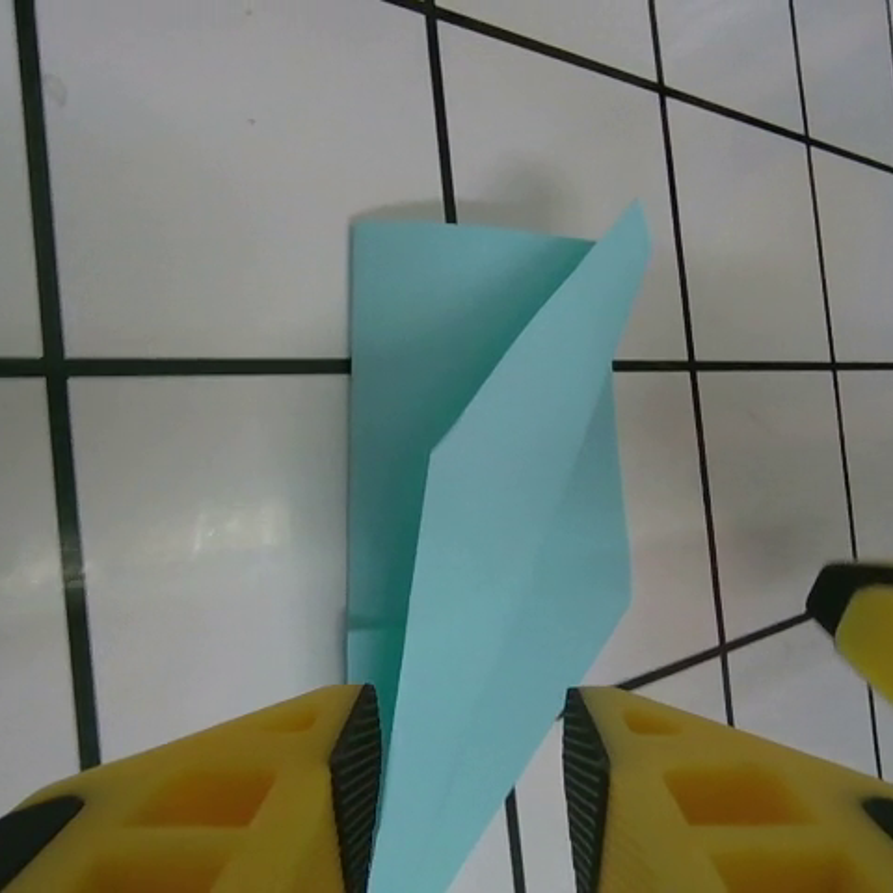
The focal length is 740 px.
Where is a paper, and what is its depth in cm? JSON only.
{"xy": [488, 519], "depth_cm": 16.7}
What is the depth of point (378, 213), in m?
0.188
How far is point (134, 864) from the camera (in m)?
0.058
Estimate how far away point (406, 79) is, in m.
0.197
